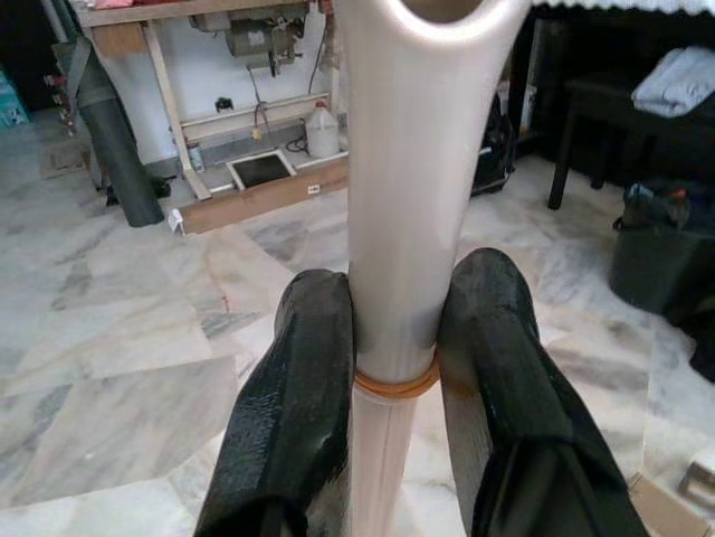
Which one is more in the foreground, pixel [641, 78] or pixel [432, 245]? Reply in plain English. The closer one is pixel [432, 245].
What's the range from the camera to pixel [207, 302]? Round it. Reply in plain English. That's 121 centimetres.
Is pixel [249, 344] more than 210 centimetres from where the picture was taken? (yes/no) No
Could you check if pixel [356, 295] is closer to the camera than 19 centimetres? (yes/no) Yes
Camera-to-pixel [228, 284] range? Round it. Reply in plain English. Approximately 127 centimetres.
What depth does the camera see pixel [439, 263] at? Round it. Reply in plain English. The camera is 8 centimetres from pixel [439, 263].
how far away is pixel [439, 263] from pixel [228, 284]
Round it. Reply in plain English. Looks like 125 centimetres.
